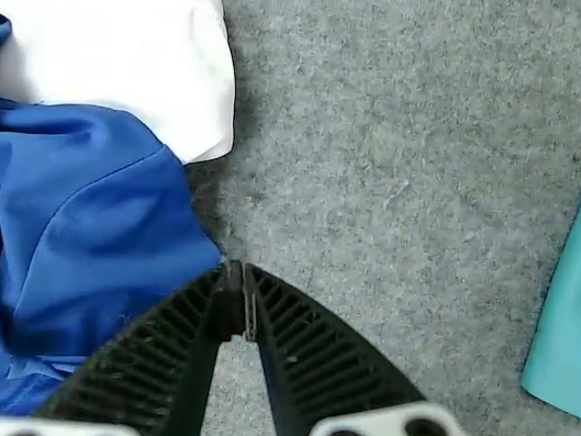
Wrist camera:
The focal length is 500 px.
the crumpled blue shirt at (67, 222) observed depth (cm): 20.2
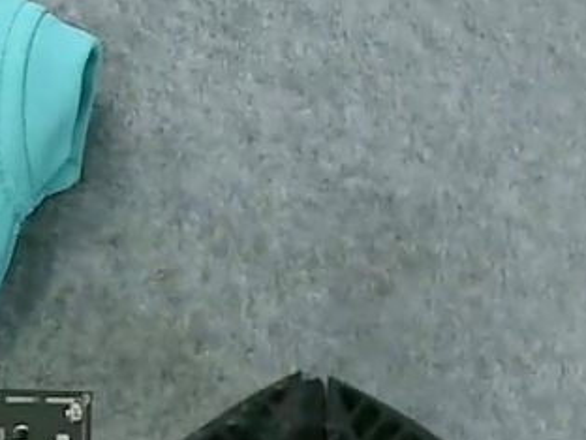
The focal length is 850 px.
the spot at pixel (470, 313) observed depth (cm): 40.9
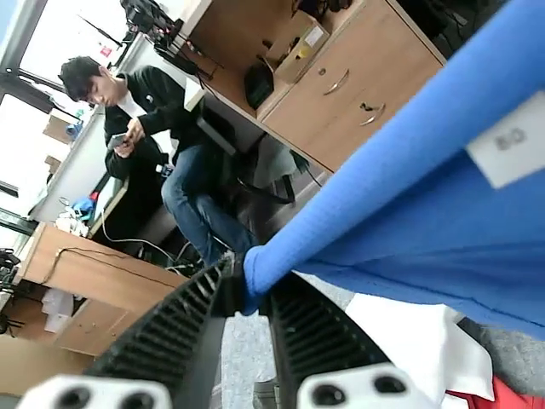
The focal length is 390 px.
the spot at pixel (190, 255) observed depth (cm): 252.9
